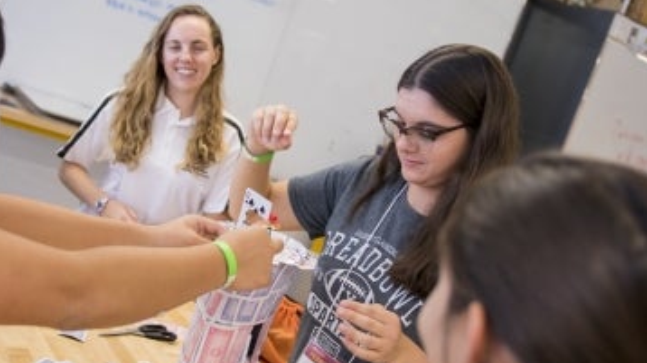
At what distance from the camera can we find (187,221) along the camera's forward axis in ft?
4.83

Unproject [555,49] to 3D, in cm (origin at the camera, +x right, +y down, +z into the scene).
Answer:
(154, -88, 506)

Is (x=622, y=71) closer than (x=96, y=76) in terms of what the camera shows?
No

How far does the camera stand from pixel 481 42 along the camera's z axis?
15.5ft

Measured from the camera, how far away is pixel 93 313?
1.01m

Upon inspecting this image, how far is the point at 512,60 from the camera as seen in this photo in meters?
5.08

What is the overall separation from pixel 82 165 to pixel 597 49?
3621 mm

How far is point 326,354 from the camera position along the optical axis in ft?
4.74

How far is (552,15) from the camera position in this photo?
5024 millimetres

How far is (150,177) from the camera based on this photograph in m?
2.52

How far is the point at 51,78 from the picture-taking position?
140 inches

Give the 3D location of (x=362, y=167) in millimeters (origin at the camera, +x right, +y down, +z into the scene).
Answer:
(94, -36, 1823)

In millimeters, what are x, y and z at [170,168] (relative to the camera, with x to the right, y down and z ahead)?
(-541, -45, 2532)

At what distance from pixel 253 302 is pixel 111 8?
2.71 metres

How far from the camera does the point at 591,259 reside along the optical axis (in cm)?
64

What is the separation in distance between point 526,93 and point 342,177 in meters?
3.69

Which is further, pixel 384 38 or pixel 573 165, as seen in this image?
pixel 384 38

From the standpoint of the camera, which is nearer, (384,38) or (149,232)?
(149,232)

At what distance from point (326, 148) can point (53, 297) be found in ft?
11.6

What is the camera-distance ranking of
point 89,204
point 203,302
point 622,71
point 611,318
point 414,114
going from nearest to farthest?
point 611,318, point 203,302, point 414,114, point 89,204, point 622,71

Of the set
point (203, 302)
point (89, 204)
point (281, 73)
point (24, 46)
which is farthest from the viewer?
point (281, 73)

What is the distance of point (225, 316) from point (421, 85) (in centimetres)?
66

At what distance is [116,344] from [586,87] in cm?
416
